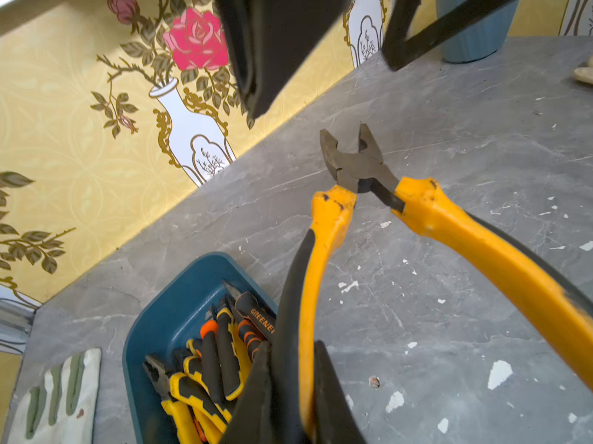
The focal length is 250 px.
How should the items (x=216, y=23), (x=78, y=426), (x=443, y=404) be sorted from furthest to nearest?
(x=216, y=23) → (x=78, y=426) → (x=443, y=404)

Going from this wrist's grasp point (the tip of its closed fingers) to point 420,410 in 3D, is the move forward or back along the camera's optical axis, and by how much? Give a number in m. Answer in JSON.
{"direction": "forward", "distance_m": 0.130}

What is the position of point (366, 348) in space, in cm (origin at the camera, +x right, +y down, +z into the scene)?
(7.3, 12.4, 26.8)

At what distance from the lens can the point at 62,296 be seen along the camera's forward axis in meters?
0.521

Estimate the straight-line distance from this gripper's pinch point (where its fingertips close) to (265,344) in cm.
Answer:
1.1

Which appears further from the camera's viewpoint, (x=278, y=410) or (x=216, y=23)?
(x=216, y=23)

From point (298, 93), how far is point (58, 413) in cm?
74.3

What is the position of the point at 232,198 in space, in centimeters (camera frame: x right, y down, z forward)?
(-13.6, -4.8, 51.7)

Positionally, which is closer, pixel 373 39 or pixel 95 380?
pixel 95 380

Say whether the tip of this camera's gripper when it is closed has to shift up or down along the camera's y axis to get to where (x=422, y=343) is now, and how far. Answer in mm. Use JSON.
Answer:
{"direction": "down", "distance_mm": 65}

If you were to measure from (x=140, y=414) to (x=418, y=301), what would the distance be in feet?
0.994

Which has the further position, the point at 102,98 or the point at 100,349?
the point at 102,98

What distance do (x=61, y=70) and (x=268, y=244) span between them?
45.5cm

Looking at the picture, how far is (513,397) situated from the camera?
0.213m

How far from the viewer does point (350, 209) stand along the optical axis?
0.350ft

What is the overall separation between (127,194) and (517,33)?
892 millimetres

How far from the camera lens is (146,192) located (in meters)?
0.568

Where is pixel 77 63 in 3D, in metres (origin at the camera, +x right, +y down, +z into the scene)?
(-0.385, -0.260, 0.410)

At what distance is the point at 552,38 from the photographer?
462 mm

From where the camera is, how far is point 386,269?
12.27 inches

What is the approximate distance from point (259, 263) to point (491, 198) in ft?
1.050

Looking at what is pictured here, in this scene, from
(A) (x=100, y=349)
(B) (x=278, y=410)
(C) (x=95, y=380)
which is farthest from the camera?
(A) (x=100, y=349)

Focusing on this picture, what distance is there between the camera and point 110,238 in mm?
570

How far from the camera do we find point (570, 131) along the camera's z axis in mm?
336

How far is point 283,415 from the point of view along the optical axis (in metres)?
0.067

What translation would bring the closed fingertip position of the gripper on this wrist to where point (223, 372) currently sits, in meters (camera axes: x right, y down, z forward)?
(-0.068, 0.090, 0.148)
